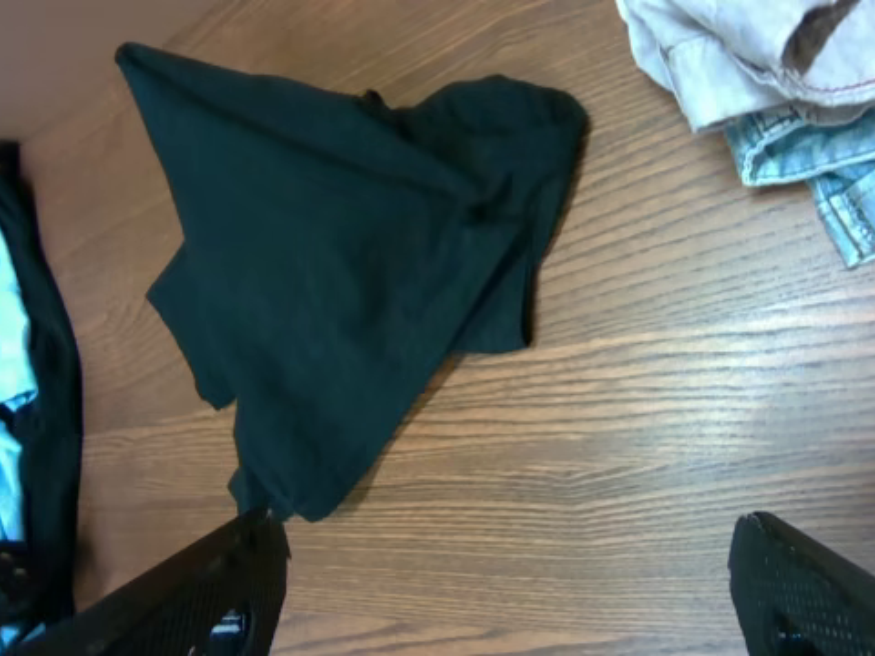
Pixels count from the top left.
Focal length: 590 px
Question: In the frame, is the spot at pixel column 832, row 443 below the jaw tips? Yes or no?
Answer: No.

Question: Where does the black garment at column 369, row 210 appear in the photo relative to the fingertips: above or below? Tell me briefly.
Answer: In the photo, the black garment at column 369, row 210 is above the fingertips.

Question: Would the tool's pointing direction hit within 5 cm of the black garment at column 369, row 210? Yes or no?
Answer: No.

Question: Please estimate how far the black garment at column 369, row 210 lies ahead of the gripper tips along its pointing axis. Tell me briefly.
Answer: About 32.4 cm, forward only.

